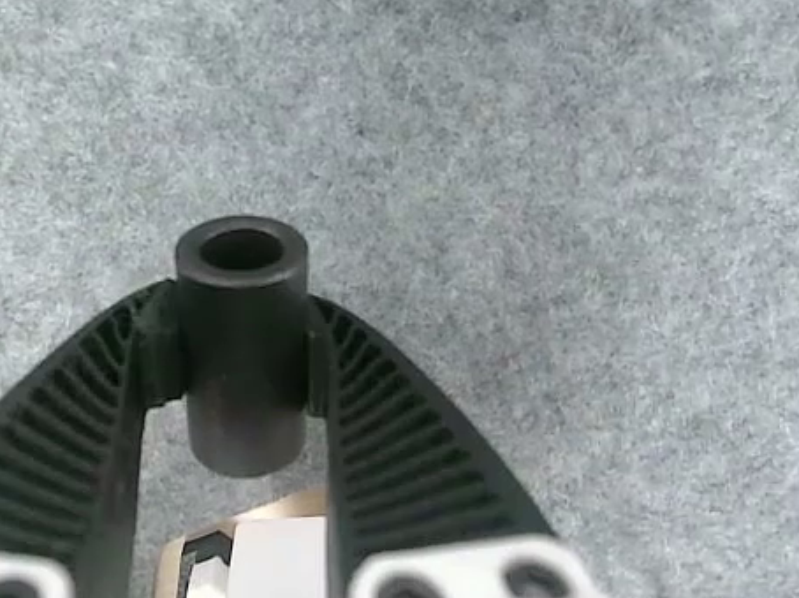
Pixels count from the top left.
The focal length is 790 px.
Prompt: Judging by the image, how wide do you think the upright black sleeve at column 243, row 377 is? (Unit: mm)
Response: 19 millimetres

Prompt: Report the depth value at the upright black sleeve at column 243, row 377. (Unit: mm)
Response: 119 millimetres

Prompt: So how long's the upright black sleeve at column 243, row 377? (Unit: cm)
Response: 4.3 centimetres

